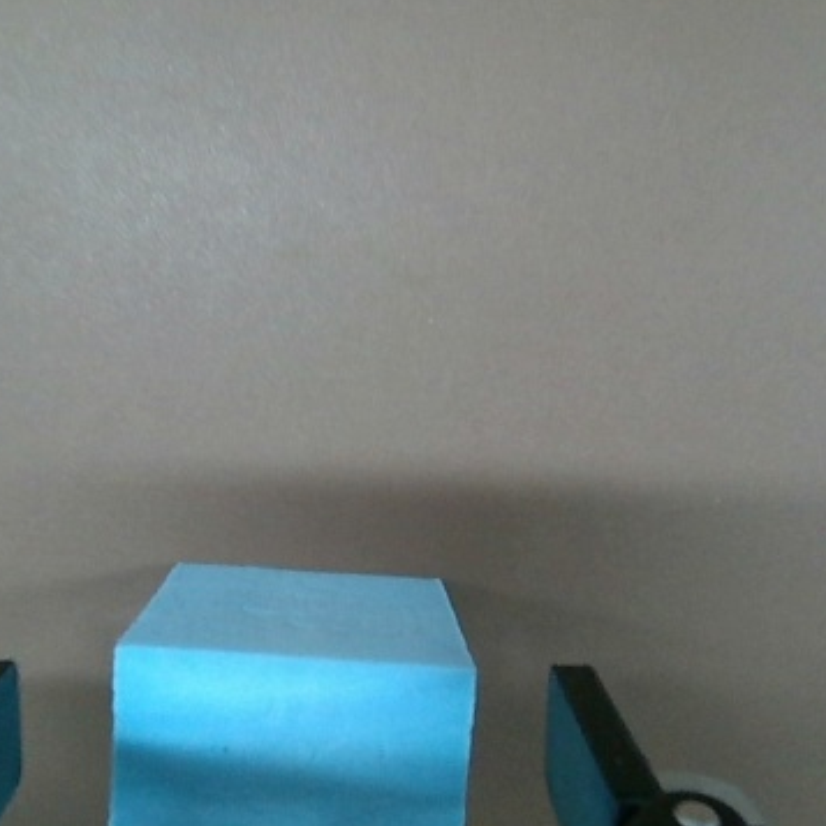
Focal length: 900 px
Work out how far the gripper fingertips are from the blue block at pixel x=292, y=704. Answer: ~2 centimetres
